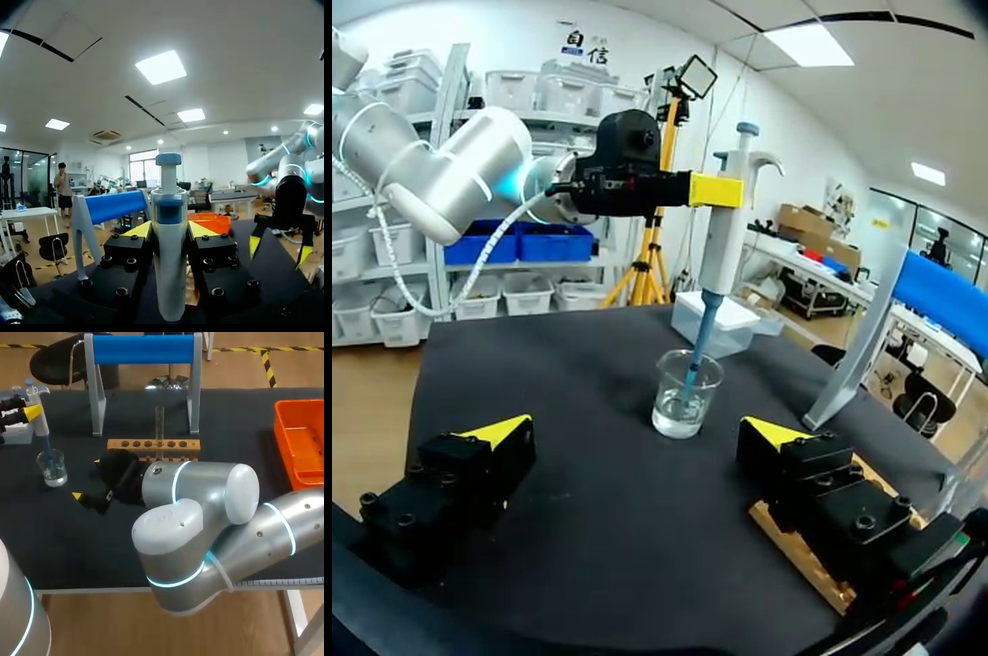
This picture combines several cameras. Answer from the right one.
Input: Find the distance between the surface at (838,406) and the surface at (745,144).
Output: ~40.3 cm.
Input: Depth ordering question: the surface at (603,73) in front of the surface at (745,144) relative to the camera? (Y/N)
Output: N.
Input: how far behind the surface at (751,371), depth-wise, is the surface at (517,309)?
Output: ~107.0 cm.
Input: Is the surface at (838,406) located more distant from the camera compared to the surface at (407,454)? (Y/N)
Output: Y.
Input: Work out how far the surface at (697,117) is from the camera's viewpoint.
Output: ~201.0 cm.
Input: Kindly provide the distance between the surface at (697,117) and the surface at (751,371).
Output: ~246.5 cm.
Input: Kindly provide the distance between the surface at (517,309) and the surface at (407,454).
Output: ~148.0 cm.
